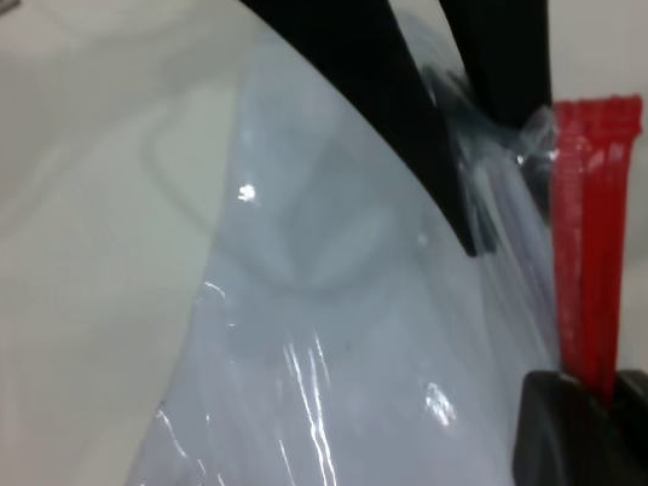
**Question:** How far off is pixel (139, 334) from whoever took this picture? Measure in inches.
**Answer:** 12.2 inches

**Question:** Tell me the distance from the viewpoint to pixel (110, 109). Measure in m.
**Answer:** 0.356 meters

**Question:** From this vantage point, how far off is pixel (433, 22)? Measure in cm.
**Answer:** 31.3 centimeters

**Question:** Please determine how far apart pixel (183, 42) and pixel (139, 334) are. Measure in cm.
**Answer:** 14.3 centimeters

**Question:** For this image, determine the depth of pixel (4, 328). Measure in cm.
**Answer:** 33.4 centimeters

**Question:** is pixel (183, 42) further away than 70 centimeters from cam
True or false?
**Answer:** false

